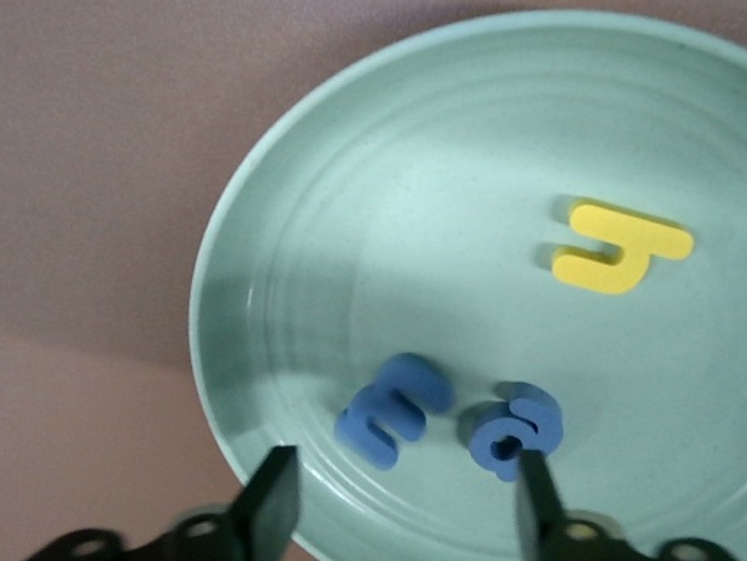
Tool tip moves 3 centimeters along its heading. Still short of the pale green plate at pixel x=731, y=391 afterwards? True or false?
false
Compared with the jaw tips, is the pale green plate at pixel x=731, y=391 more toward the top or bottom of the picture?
top
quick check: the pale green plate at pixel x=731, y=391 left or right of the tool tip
right
